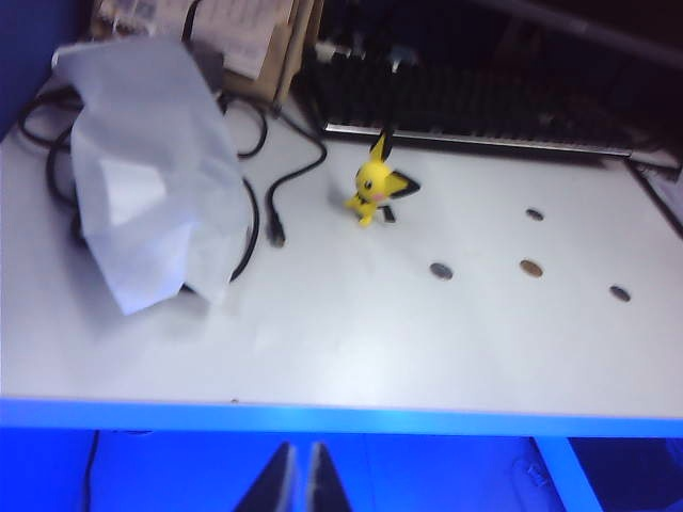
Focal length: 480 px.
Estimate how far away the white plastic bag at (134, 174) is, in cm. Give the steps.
Real size ≈ 10.6 cm
Opposite edges: (75, 185), (236, 157)
Size in pixels = √((236 - 75)² + (185 - 157)²) = 163 px
Distance from the camera = focal length × real size / size in pixels = 480 × 10.6 / 163 = 31.2 cm
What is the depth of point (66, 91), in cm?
39.7
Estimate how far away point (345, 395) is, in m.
0.28
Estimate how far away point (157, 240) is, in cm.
25.8
